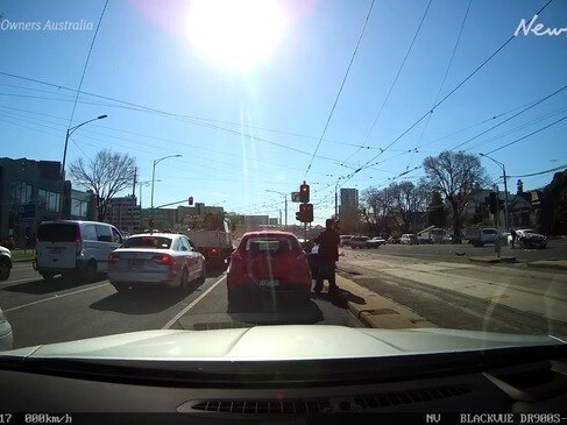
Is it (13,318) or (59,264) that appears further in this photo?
(59,264)

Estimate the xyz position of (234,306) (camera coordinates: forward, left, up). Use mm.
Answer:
(9412, 1065, -2033)

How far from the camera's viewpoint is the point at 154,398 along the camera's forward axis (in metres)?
2.13

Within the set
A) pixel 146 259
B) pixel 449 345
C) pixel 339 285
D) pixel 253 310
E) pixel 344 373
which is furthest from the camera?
pixel 339 285

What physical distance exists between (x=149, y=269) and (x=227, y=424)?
31.1 feet

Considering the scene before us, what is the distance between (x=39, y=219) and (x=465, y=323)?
2424 centimetres

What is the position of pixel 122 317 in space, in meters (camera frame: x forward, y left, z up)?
(7.87, 2.95, -1.92)

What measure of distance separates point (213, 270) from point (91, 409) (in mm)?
20347

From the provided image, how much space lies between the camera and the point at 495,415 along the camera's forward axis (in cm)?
217

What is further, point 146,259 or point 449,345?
point 146,259

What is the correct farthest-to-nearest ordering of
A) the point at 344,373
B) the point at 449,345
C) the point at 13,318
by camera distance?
1. the point at 13,318
2. the point at 449,345
3. the point at 344,373

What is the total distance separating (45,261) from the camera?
545 inches

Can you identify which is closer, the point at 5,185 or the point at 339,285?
the point at 5,185

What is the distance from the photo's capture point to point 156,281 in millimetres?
10823

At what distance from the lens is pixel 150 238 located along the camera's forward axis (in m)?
12.1

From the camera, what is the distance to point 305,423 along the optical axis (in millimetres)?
1958

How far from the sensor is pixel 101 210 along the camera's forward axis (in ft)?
167

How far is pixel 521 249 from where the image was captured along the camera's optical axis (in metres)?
36.3

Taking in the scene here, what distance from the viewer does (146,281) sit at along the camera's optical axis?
35.5ft

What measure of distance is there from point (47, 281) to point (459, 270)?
15.0 m

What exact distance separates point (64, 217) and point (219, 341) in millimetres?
32931

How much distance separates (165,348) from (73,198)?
47.0 metres

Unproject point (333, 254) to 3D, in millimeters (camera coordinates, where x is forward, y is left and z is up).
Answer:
(12610, -1405, -1192)
